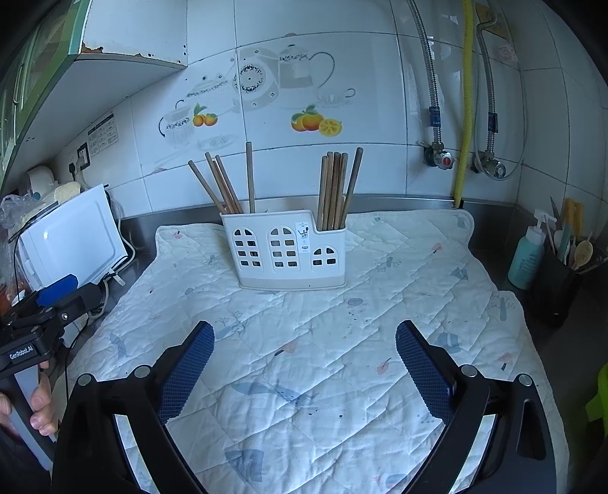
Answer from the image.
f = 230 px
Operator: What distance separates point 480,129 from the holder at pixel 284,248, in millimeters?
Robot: Approx. 468 millimetres.
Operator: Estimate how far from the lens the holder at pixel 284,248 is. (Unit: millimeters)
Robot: Approx. 358 millimetres.
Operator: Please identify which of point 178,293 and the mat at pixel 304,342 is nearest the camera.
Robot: The mat at pixel 304,342.
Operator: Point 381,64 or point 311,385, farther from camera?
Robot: Point 381,64.
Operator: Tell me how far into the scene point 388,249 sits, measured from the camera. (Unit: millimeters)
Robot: Approx. 470 millimetres.
